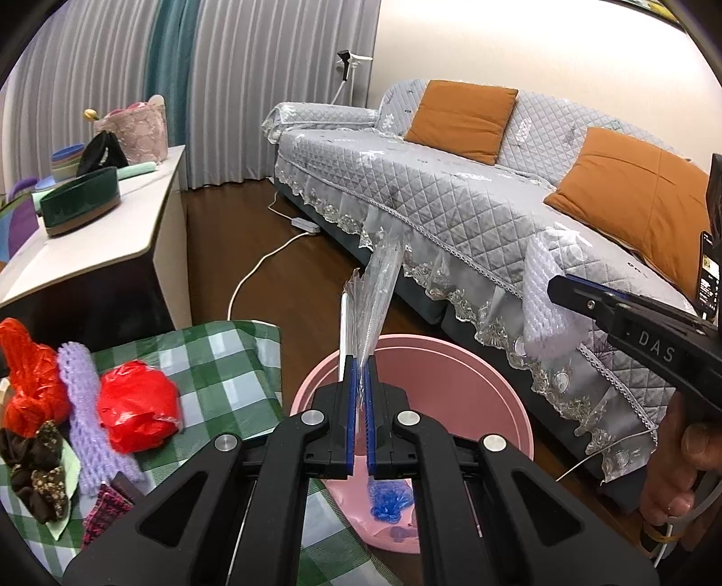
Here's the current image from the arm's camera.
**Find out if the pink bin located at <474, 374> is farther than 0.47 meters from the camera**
No.

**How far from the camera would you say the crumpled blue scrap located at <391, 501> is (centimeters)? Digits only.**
36.3

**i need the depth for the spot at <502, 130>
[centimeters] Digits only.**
92.3

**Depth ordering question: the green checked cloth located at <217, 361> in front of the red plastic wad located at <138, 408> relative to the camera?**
No.

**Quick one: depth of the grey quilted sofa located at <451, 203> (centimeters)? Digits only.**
53.9

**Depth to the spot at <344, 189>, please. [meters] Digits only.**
0.866

